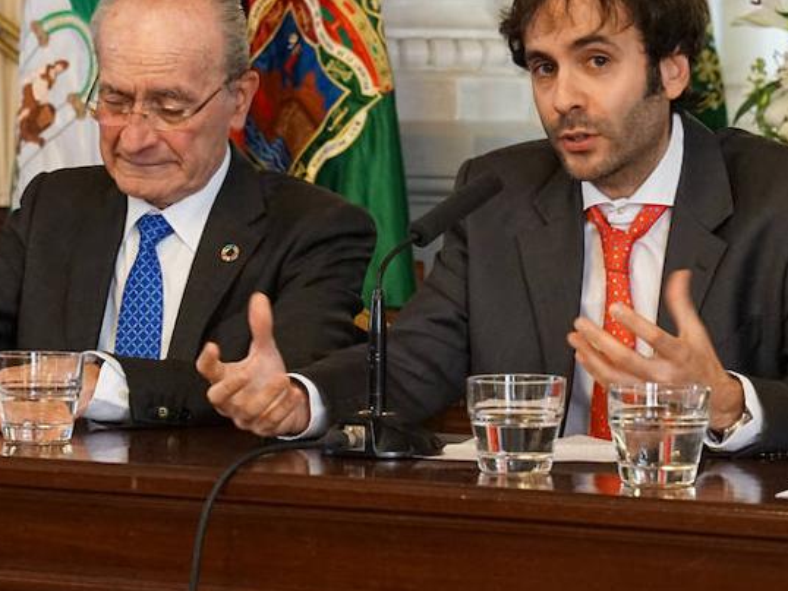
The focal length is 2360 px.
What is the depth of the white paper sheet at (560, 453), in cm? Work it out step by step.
Opposite edges: (442, 449), (615, 449)
Actual size across the line of sight ≈ 18.8 cm
Size in pixels = 615 − 442 = 173 px
Distance = focal length × actual size / size in pixels = 2360 × 18.8 / 173 = 256.5 cm
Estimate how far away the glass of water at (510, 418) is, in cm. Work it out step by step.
Opposite edges: (515, 373), (515, 476)
Actual size across the line of sight ≈ 10.3 cm
Size in pixels = 476 − 373 = 103 px
Distance = focal length × actual size / size in pixels = 2360 × 10.3 / 103 = 236.0 cm
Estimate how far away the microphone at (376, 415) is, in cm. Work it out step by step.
Opposite edges: (454, 190), (388, 460)
Actual size across the line of sight ≈ 29.7 cm
Size in pixels = √((454 − 388)² + (460 − 190)²) = 278 px
Distance = focal length × actual size / size in pixels = 2360 × 29.7 / 278 = 252.1 cm
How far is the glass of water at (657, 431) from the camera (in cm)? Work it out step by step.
Opposite edges: (657, 383), (657, 491)
Actual size across the line of sight ≈ 10.4 cm
Size in pixels = 491 − 383 = 108 px
Distance = focal length × actual size / size in pixels = 2360 × 10.4 / 108 = 227.3 cm
